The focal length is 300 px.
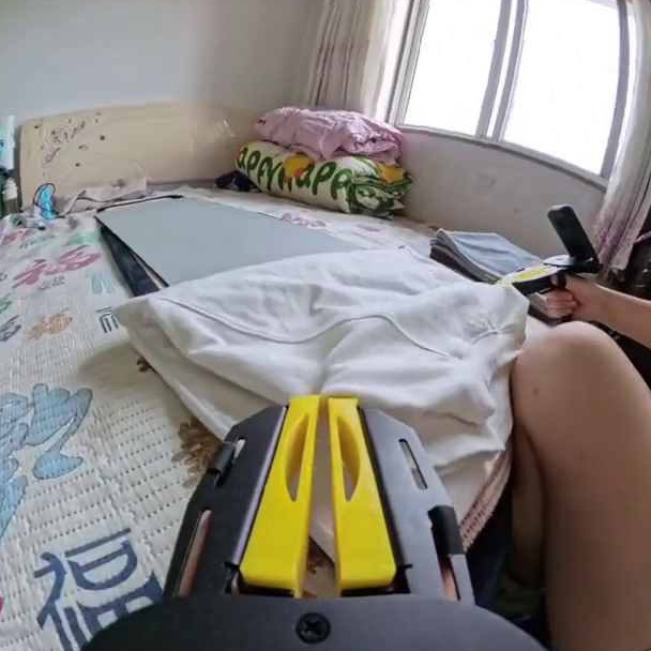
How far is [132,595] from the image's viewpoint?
14.1cm

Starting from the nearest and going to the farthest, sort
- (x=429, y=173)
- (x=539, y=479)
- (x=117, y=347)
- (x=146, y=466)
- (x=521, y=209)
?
(x=146, y=466), (x=539, y=479), (x=117, y=347), (x=521, y=209), (x=429, y=173)

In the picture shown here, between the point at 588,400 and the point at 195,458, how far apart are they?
50.1 cm

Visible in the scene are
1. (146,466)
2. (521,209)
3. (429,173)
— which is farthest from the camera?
(429,173)

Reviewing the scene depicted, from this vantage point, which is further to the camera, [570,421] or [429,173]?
[429,173]

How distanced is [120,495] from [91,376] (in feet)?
0.751

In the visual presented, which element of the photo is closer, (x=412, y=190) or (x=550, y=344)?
(x=550, y=344)

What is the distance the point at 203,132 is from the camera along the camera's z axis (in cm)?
278.8

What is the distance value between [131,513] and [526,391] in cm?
55.4

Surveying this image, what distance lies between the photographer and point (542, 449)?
1.148 ft

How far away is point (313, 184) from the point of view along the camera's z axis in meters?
2.213

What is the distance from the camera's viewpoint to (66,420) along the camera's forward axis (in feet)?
0.960

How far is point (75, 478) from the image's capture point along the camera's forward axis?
0.742 ft

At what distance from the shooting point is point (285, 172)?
2398mm

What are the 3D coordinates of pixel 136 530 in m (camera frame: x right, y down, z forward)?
(-0.175, 0.176, 0.196)

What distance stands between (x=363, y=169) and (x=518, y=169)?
3.892ft

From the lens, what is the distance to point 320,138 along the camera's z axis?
213.6 cm

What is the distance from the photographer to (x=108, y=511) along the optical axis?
20.6 cm

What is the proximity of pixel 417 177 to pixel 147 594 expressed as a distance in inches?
117.88

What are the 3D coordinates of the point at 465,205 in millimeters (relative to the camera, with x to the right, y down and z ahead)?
(1137, -1038, 2302)

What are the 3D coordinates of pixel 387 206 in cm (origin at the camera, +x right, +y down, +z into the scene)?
(51.1, -101.9, 246.8)

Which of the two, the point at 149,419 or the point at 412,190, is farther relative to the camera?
the point at 412,190

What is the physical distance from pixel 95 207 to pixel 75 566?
99.68 inches
